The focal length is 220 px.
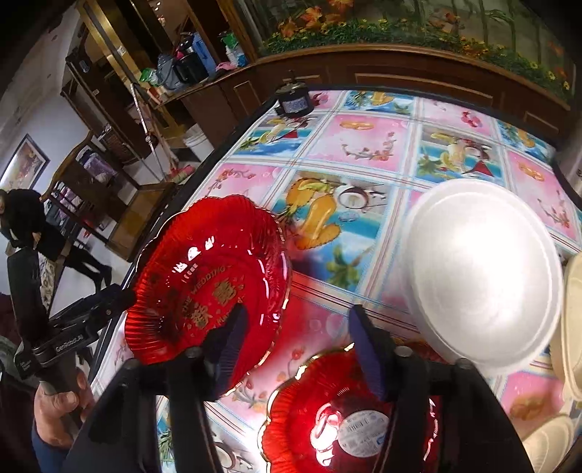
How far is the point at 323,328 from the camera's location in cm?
17.7

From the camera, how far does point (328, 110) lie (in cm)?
34.0

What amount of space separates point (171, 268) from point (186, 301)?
4.5 cm

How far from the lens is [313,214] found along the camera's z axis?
23.6 centimetres

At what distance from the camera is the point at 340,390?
0.148 m

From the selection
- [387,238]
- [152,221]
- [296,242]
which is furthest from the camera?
[152,221]

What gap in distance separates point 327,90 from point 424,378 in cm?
49.5

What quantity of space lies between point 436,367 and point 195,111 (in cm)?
172.6

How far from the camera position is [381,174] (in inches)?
9.29

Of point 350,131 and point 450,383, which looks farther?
point 350,131

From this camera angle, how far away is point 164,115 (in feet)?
4.763

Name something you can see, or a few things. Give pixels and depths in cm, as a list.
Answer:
- smaller red plate (346, 418): 13.4 cm
- white foam bowl (480, 273): 14.9 cm
- table (364, 146): 26.8 cm

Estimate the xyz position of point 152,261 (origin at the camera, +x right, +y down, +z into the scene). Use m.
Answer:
(-0.176, 0.013, 0.231)

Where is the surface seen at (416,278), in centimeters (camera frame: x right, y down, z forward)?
(7.7, 1.8, 12.9)

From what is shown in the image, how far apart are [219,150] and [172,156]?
211.9cm

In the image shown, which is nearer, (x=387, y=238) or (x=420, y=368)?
(x=420, y=368)

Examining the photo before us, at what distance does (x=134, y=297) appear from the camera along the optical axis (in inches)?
7.07

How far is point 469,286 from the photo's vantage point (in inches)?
5.95
